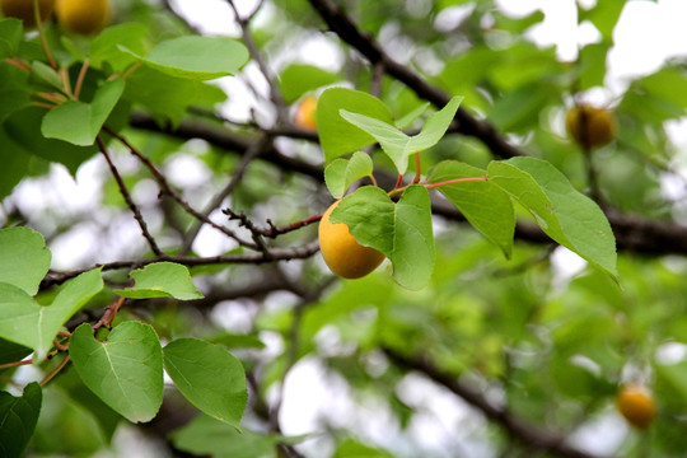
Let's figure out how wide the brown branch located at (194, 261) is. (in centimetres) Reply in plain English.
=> Best guess: 0.6 centimetres.
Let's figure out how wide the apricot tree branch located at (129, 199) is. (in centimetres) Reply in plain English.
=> Best guess: 0.3 centimetres.
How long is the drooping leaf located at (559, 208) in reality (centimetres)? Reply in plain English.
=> close to 7.9 centimetres
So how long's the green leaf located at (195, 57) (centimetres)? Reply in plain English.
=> That's around 6.6 centimetres.
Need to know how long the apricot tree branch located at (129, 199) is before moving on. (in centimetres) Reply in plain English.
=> 7.6 centimetres or so.
